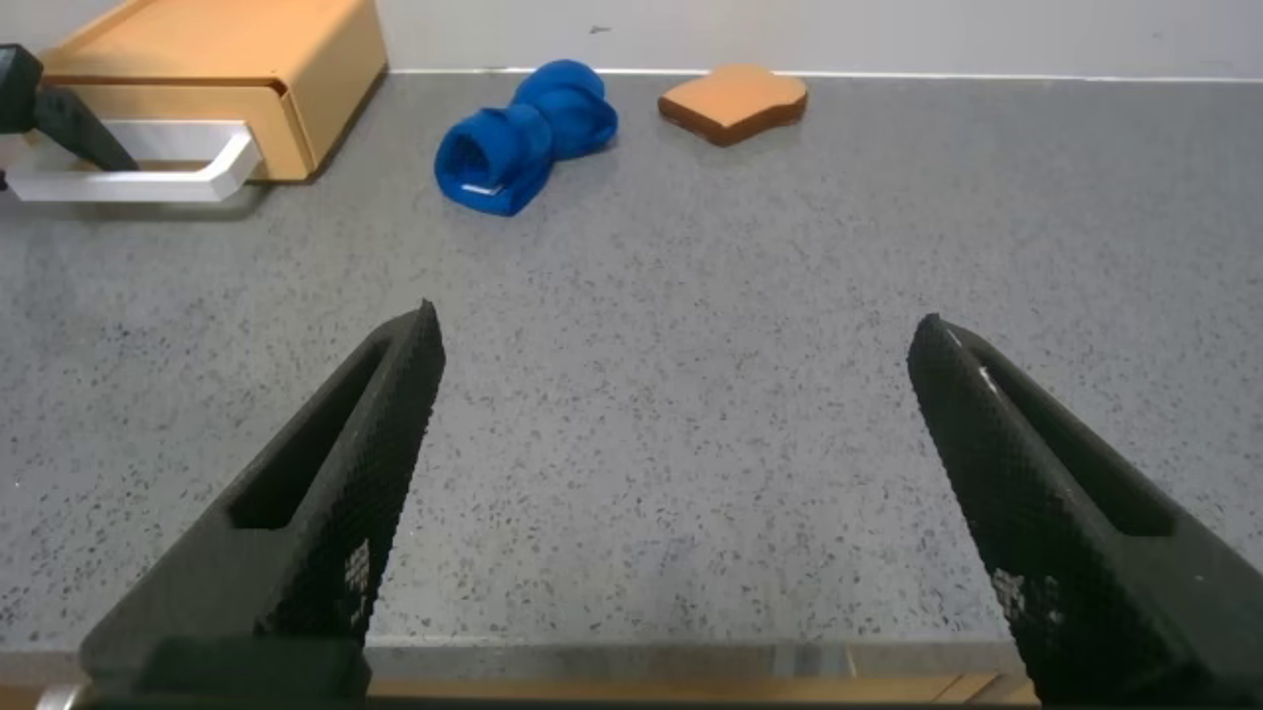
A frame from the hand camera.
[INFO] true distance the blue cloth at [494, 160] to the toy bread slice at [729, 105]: 0.221 m
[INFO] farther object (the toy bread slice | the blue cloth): the toy bread slice
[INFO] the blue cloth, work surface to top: 0.056 m
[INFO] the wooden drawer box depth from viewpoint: 0.450 m
